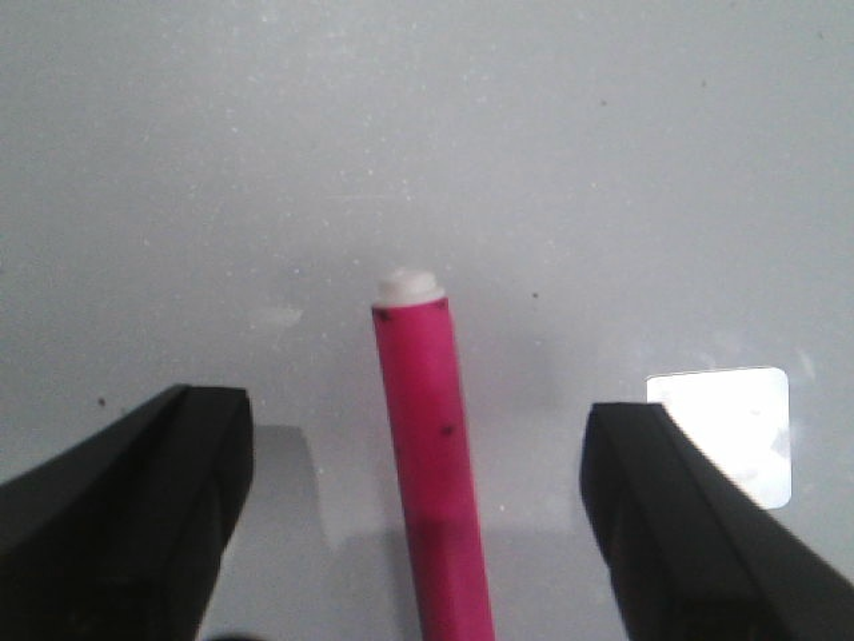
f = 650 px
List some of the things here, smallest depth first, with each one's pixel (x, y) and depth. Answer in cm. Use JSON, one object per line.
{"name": "red marker", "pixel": [414, 330], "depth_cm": 13.0}
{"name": "white square", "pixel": [738, 418], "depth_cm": 14.4}

